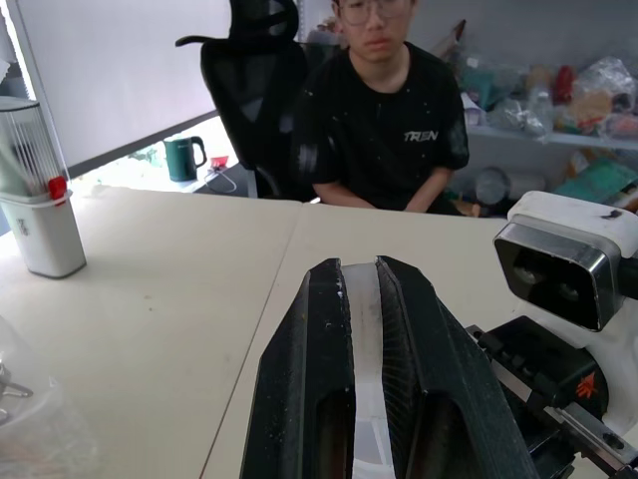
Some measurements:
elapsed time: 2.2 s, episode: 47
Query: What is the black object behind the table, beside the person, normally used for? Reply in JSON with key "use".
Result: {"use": "sitting"}
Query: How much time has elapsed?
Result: 2.2 s
Query: what is distance of the person seen at (384, 120) to the camera
No need to be exact.
Result: around 0.88 m
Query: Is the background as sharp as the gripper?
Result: No, the background looks softer and blurrier than the gripper.
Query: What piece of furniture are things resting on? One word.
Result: Table
Query: Is the point at (451, 331) or the point at (390, 81) the nearer one?
Result: the point at (451, 331)
Query: Find the distance between the point at (422, 81) and the camera. No need to be exact.
Result: around 0.87 m
